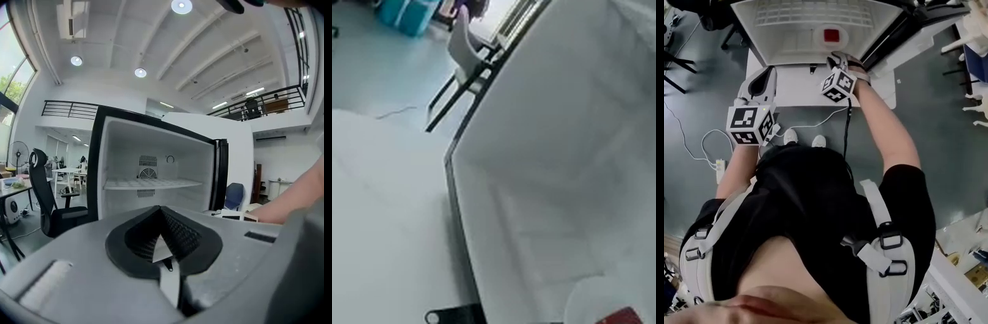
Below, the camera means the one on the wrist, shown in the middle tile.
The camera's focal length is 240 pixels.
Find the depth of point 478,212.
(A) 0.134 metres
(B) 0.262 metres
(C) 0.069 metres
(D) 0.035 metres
(B) 0.262 metres
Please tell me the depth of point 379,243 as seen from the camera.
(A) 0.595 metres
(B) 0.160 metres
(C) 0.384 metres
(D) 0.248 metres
(D) 0.248 metres
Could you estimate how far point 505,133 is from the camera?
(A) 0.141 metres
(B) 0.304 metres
(B) 0.304 metres
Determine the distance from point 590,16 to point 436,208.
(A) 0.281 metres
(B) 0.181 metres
(A) 0.281 metres
